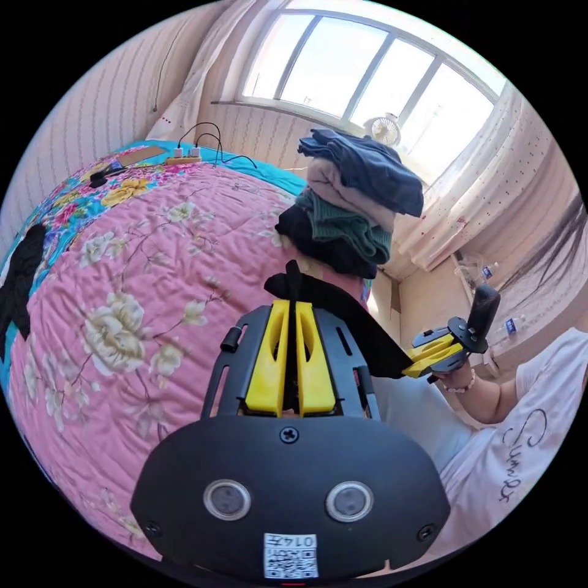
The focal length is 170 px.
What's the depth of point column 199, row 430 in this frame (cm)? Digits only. 4.3
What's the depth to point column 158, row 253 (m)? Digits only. 0.291
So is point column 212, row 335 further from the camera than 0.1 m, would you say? Yep.
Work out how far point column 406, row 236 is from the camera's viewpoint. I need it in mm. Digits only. 1081
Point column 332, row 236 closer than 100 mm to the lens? Nope.
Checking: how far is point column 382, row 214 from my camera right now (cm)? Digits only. 31.7
